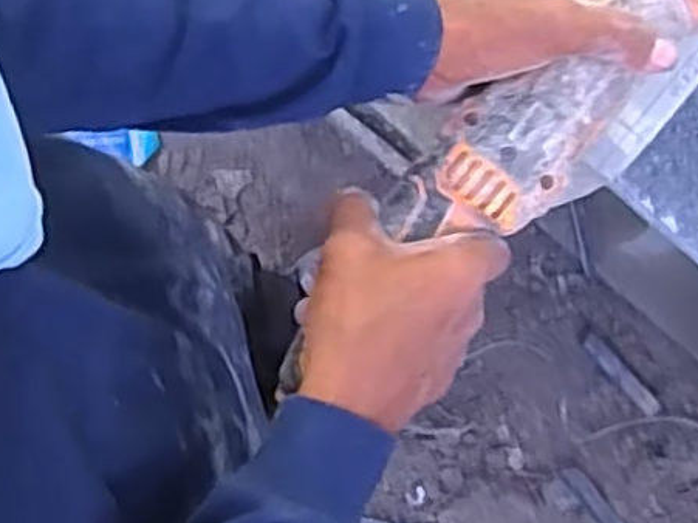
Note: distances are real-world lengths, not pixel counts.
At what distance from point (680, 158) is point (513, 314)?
2.549 ft

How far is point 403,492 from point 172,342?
92.3cm

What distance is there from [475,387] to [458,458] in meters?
0.099

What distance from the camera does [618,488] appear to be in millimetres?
1309

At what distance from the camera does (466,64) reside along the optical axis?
457 millimetres

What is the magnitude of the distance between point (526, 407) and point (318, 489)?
0.943 meters

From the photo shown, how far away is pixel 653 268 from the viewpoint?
126.2 centimetres

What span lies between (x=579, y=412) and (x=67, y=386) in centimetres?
99.8

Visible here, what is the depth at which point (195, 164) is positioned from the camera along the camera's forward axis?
141.0cm

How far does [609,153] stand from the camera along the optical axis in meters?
0.551

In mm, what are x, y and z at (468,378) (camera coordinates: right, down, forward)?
(159, 153, 1309)

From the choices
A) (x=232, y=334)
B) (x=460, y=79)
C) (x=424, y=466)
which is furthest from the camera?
(x=424, y=466)

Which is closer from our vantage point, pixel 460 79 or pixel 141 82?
pixel 141 82

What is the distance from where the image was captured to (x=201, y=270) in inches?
22.72

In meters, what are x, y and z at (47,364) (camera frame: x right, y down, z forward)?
(-0.117, 0.039, 0.401)

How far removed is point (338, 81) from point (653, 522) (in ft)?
3.376

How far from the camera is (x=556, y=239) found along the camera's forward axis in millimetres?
1279

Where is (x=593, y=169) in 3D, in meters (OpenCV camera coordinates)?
(0.140, -0.053, 0.552)

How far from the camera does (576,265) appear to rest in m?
1.289

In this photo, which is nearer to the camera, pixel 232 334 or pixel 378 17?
pixel 378 17

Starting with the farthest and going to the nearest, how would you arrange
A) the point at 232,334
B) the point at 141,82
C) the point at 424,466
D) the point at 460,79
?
1. the point at 424,466
2. the point at 232,334
3. the point at 460,79
4. the point at 141,82

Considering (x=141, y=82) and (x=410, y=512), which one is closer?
(x=141, y=82)

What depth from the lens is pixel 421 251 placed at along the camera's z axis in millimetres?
460
